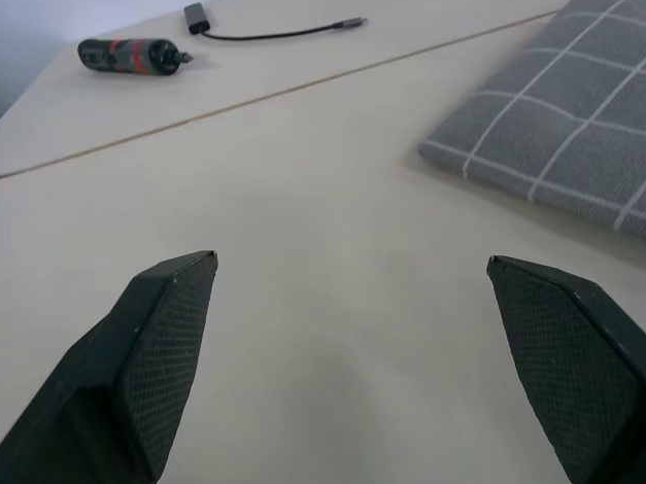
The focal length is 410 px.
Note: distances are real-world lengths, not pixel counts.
Measured point to point, the spot at [167, 413] and the spot at [489, 269] are 7.9 cm apart.
The spot at [489, 269] has a depth from the camera of 10.1 cm.
Of the pair the spot at [601, 202] and the spot at [610, 441], the one farther out is the spot at [601, 202].
Of the spot at [167, 413] and the spot at [508, 188], the one sitting further away is the spot at [508, 188].
Looking through the camera, the spot at [554, 125] is about 18.2 cm away.
The spot at [610, 63] appears at a camera distance of 19.9 cm.
The direct distance between the spot at [610, 441] and the spot at [601, 202] works out to 12.2 cm.
